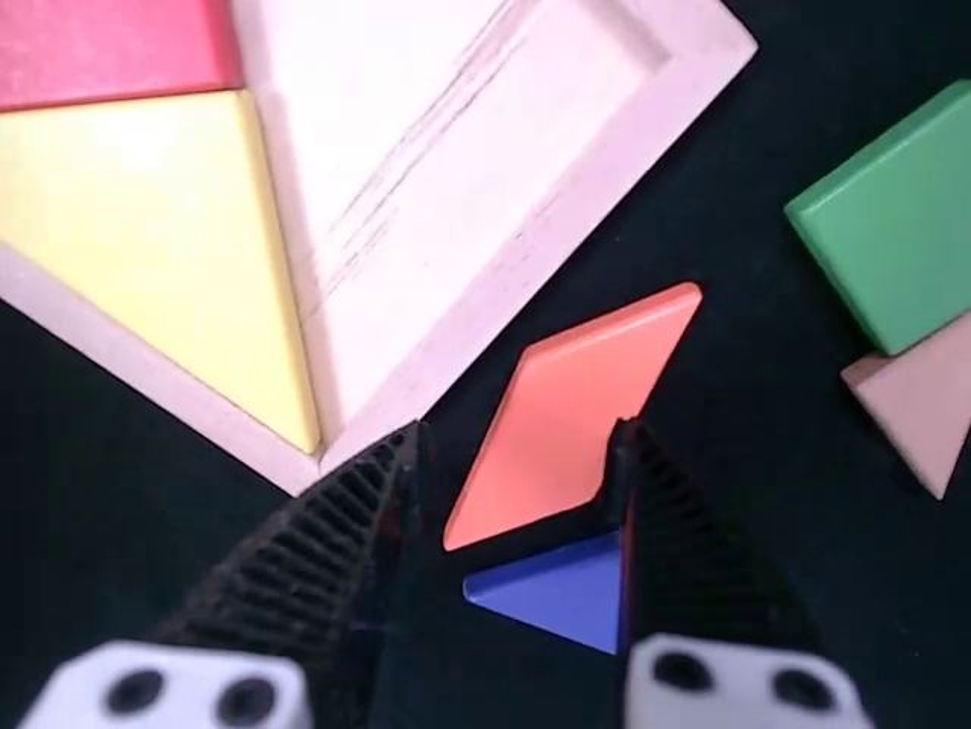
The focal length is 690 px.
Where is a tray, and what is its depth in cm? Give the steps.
Pixel: (701, 58)
Opposite edges: (236, 30), (522, 304)
Apparent size = √((522 − 236)² + (304 − 30)²) = 396 px
True size ≈ 6.9 cm
Distance from the camera = focal length × true size / apparent size = 690 × 6.9 / 396 = 12.0 cm
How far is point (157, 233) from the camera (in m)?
0.126
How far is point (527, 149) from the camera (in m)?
0.126
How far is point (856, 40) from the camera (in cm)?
12.0
